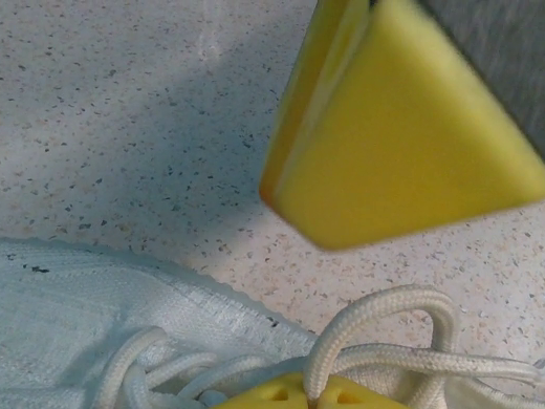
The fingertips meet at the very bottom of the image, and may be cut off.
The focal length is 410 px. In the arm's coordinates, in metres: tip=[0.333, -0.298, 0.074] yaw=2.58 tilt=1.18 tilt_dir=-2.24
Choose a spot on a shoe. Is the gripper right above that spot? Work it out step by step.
Shoe: pixel (103, 348)
Where the gripper would land: (312, 401)
Offset right in the image ≈ -0.057 m
Offset up in the image ≈ 0.021 m
Image right, in the arm's axes = (cos(yaw), sin(yaw)) = (cos(2.58), sin(2.58)) = (-0.846, 0.533)
Image up, in the arm's axes = (-sin(yaw), cos(yaw)) = (-0.533, -0.846)
Move = offset right * image right + offset up * image up = -0.057 * (-0.846, 0.533) + 0.021 * (-0.533, -0.846) = (0.037, -0.048) m
New position = tip + move = (0.333, -0.298) + (0.037, -0.048) = (0.370, -0.346) m
Distance to move = sqrt(0.037^2 + (-0.048)^2) = 0.061 m
Lined up (within 0.02 m)? 0.061 >= 0.02, so no
